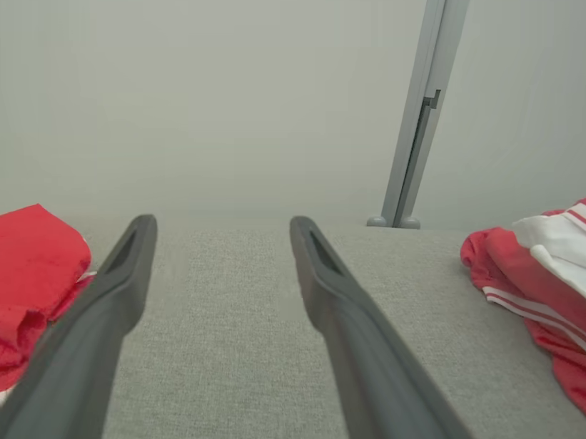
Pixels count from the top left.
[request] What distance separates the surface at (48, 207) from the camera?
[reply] The surface at (48, 207) has a depth from the camera of 71.4 cm.
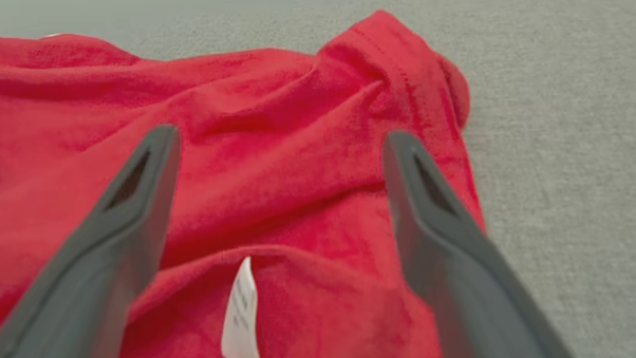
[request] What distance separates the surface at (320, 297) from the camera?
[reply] The surface at (320, 297) has a depth from the camera of 15.3 cm.
